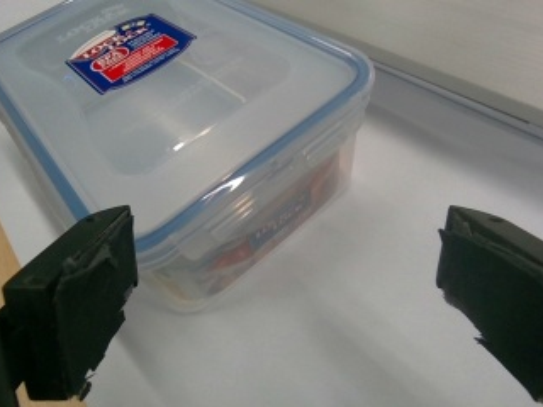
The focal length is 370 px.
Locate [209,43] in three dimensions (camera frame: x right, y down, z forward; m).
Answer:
(-0.029, -0.075, 0.171)

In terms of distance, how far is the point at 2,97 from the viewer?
0.168m

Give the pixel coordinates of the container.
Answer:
(177, 128)

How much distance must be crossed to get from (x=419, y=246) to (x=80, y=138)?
0.155m

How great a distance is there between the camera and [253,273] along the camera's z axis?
0.174 metres

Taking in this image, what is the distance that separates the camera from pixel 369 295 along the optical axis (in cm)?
16.1

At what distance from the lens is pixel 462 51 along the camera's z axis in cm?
22.2

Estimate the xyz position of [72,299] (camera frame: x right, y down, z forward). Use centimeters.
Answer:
(-3.6, 1.7, 6.4)

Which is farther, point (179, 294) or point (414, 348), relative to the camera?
point (179, 294)

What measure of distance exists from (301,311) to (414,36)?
188 mm

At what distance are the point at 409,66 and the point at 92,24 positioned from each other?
0.601 ft

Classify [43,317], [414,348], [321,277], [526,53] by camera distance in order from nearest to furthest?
1. [43,317]
2. [414,348]
3. [321,277]
4. [526,53]

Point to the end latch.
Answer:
[270, 182]

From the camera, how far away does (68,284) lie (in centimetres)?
6.3

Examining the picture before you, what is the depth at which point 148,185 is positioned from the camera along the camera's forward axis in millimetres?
131

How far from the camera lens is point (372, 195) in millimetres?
190

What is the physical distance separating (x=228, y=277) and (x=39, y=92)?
0.405 ft

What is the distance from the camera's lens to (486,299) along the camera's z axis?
0.262 ft

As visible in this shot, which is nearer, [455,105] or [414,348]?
[414,348]
